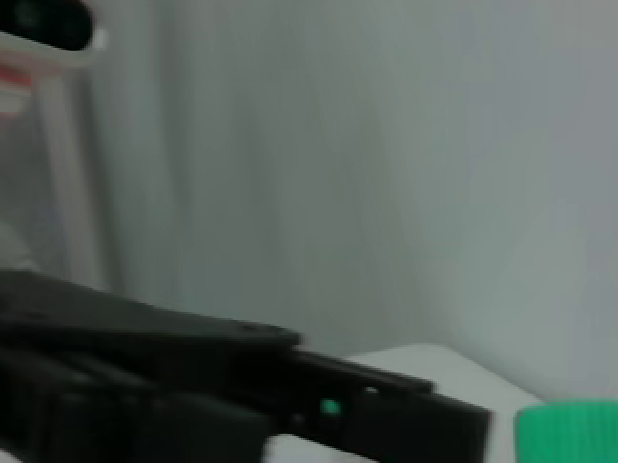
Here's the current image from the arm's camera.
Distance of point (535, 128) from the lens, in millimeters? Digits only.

688

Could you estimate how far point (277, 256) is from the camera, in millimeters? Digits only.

1090

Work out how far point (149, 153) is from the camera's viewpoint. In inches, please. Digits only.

54.8

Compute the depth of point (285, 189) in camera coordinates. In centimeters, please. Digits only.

104.6

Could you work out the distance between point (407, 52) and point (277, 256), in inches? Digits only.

13.2

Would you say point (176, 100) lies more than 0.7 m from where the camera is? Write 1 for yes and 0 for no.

1

